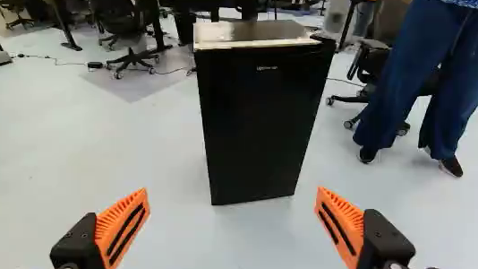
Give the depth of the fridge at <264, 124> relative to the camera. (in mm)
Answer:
840 mm
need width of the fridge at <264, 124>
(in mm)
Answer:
452 mm
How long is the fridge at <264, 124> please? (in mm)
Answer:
841 mm
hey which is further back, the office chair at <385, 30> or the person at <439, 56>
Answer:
the office chair
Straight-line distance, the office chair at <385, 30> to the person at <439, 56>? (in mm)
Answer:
667 mm
